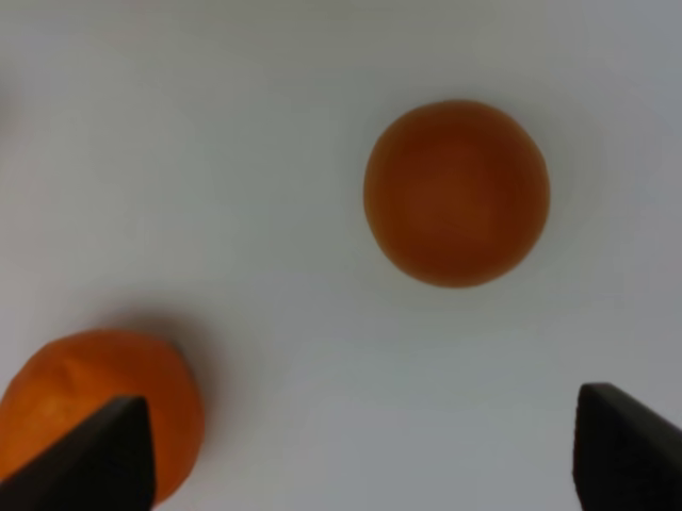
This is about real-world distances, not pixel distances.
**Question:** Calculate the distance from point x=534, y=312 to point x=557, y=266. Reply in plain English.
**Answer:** Measured point to point, point x=534, y=312 and point x=557, y=266 are 21 millimeters apart.

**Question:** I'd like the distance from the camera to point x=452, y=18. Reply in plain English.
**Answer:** Seen from the camera, point x=452, y=18 lies at a depth of 269 millimeters.

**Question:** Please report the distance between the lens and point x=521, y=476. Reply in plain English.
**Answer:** The image puts point x=521, y=476 at a depth of 272 millimeters.

